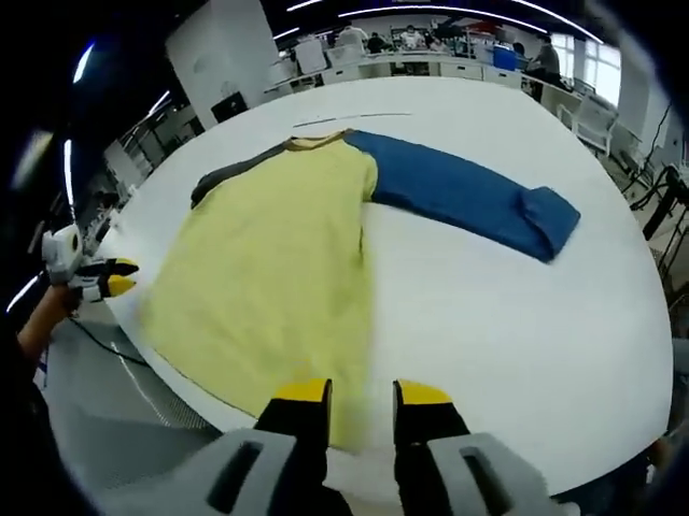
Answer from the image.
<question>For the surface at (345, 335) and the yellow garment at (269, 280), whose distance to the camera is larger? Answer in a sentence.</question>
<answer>The yellow garment at (269, 280) lies farther out.</answer>
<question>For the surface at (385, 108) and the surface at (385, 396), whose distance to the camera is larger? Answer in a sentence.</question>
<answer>The surface at (385, 108) lies farther out.</answer>
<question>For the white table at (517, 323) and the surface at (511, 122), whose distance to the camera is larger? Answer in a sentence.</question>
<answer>The surface at (511, 122) lies farther out.</answer>
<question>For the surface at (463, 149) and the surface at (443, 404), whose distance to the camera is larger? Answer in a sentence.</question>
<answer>The surface at (463, 149) lies farther out.</answer>
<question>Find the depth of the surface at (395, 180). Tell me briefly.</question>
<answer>Around 24.4 centimetres.</answer>
